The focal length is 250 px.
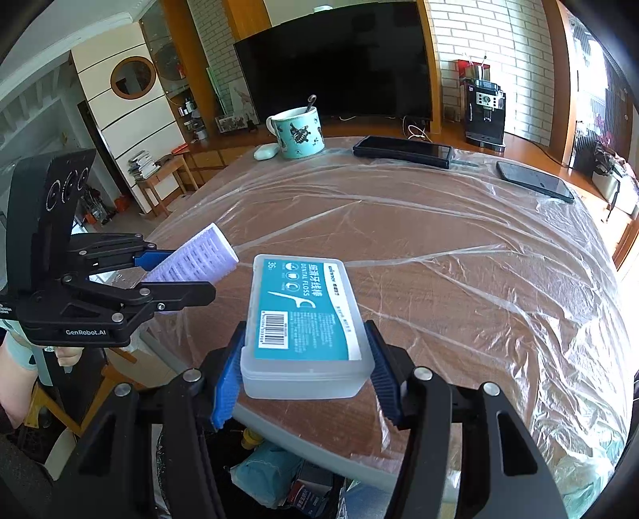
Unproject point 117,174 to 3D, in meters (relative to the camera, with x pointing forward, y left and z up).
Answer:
(2.553, 2.719, 1.363)

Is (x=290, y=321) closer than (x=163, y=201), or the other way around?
(x=290, y=321)

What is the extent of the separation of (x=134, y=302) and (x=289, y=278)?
91 millimetres

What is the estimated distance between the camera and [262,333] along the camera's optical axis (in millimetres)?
97

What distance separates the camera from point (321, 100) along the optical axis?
4.227 feet

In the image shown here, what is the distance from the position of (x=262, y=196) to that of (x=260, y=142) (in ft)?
4.87

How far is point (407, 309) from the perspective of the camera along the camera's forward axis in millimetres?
175

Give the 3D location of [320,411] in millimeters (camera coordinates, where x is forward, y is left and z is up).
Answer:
(140, -8, -91)

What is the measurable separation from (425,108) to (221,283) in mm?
1381

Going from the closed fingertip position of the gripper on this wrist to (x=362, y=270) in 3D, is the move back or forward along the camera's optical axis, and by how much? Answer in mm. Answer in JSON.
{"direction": "forward", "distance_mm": 81}

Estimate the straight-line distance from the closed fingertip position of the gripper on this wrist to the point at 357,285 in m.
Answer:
0.09

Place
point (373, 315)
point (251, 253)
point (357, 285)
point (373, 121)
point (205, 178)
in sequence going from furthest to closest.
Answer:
1. point (205, 178)
2. point (373, 121)
3. point (251, 253)
4. point (357, 285)
5. point (373, 315)

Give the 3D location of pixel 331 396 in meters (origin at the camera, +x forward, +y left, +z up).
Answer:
(0.100, -0.011, -0.057)

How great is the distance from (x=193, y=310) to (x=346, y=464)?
19.2 centimetres

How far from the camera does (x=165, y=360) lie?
169 mm

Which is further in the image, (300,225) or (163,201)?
(163,201)

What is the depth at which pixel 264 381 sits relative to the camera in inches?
3.38

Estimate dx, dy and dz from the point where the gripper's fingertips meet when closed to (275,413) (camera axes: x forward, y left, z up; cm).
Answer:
(1.5, 2.2, -6.0)

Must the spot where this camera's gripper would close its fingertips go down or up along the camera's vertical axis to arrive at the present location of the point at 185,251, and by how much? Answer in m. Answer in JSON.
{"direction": "up", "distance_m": 0.048}

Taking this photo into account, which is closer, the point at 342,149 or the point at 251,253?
the point at 251,253

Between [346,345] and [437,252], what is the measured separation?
0.506 feet

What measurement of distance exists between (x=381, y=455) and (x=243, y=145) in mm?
1938

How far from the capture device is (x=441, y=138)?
1.00m

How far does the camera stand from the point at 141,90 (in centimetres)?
164.6

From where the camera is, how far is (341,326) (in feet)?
0.34

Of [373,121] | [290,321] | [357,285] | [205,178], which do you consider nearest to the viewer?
[290,321]

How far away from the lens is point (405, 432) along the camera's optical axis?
11.7cm
